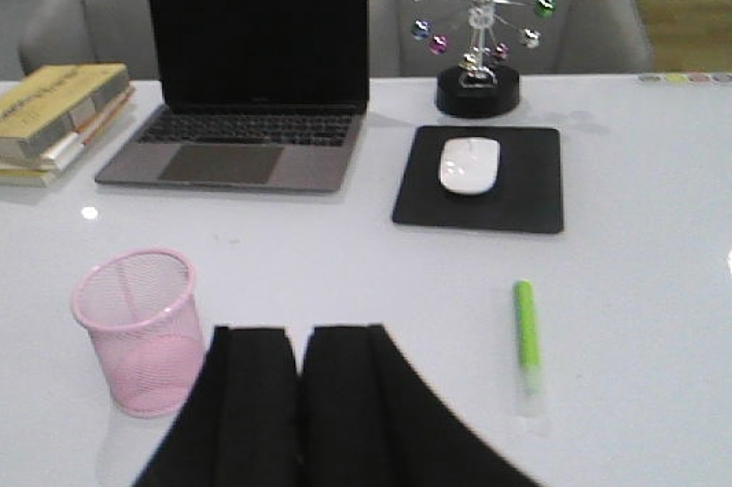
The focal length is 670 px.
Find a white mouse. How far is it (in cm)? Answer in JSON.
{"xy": [471, 158], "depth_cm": 71.9}
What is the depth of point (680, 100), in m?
0.812
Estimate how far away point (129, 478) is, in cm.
48.1
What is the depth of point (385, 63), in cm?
106.9
